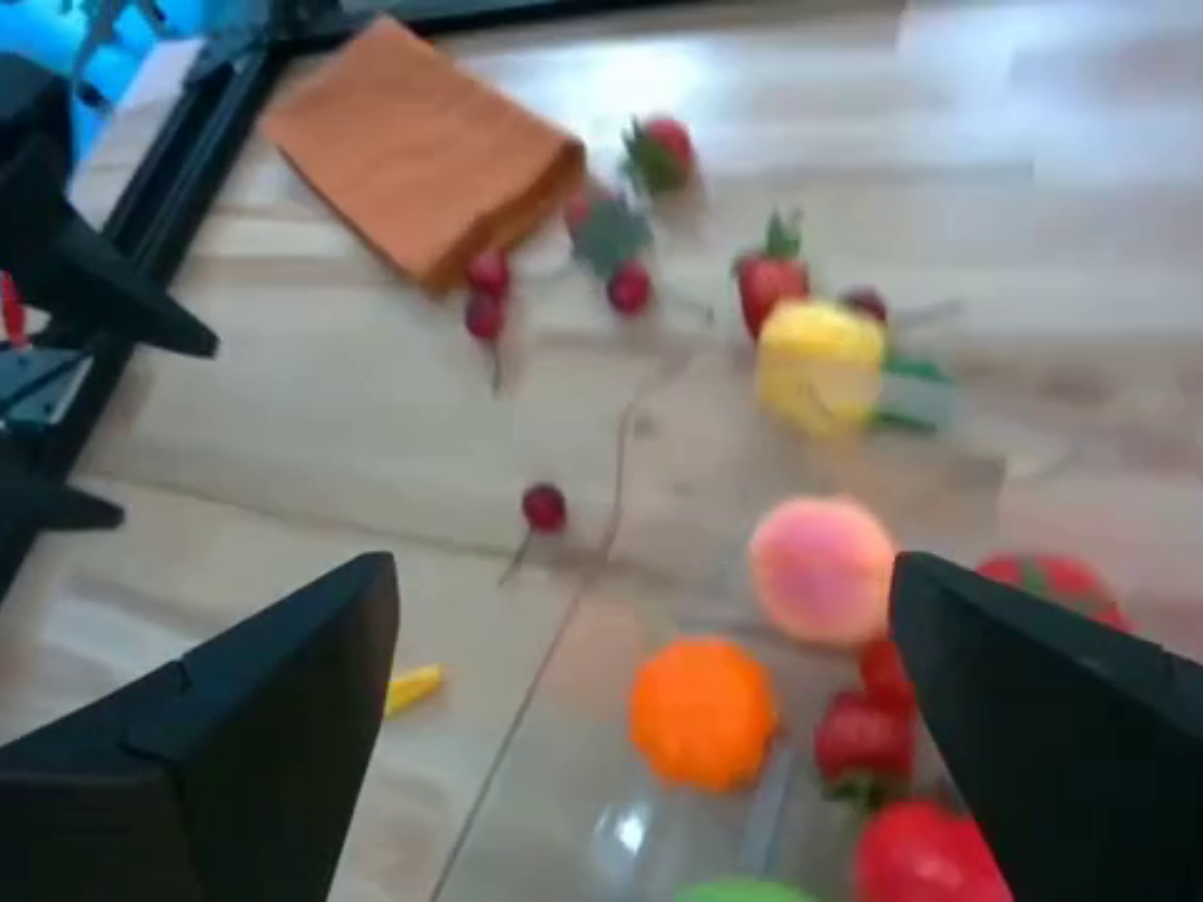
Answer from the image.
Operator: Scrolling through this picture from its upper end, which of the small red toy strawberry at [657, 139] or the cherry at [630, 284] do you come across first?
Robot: the small red toy strawberry
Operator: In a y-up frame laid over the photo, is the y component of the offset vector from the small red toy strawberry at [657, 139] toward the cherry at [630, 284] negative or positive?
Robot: negative
